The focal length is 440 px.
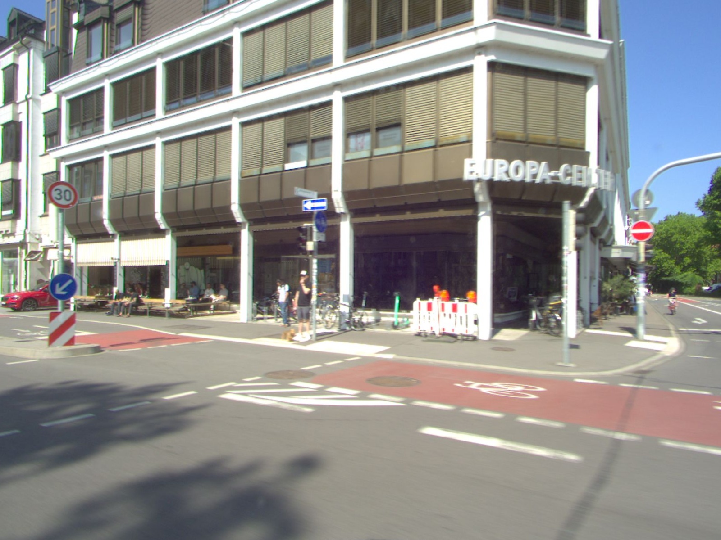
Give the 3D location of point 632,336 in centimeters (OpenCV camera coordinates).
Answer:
(888, 210, 1413)

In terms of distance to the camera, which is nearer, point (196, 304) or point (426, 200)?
point (426, 200)

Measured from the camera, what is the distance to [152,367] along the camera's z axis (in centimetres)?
822

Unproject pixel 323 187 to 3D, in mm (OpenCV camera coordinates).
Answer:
(-1191, -2611, 14627)

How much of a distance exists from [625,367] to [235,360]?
26.6 feet

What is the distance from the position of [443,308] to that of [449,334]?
2.44ft

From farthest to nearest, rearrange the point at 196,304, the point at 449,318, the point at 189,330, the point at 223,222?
the point at 196,304, the point at 223,222, the point at 189,330, the point at 449,318

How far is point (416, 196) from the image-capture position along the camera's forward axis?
13.0 meters

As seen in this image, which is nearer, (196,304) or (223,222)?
(223,222)

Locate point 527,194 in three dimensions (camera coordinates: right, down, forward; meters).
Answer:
(4.65, -2.02, 12.18)

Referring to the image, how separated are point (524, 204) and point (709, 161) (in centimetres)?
537

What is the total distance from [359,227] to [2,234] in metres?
24.2

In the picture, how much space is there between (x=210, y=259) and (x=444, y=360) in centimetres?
2001

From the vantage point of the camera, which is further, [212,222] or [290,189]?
[212,222]

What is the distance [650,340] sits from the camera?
1330cm

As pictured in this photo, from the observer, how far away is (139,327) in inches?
605

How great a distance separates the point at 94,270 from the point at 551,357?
28176 millimetres

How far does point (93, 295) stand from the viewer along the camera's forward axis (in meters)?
22.8

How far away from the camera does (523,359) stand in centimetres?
940

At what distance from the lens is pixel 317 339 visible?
12604mm

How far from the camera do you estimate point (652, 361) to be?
9546 millimetres

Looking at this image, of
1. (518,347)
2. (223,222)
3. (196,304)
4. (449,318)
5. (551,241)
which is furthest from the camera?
(551,241)

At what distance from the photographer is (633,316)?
2372 cm
